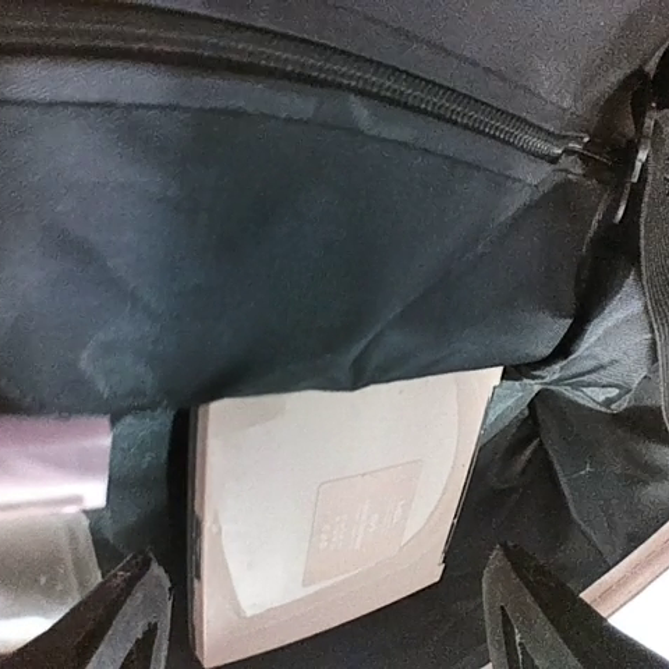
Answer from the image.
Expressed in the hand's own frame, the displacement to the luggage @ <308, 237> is zero centimetres to the left, seven centimetres up and one centimetre forward.
